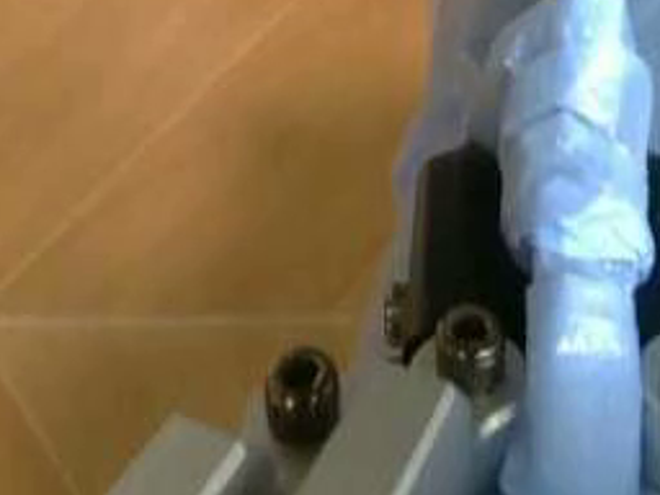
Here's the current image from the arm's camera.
From the camera's point of view, is the point at 553,230 or the point at 194,393 farther away?
[A] the point at 553,230
[B] the point at 194,393
-> B
does the point at 130,37 exceed 40 cm in distance from the camera
[A] No
[B] Yes
-> B
What is the distance between the point at 194,393 and the point at 553,230, measured point to point?
[A] 149.0 cm
[B] 78.8 cm
[C] 41.7 cm
[D] 281.9 cm
-> C
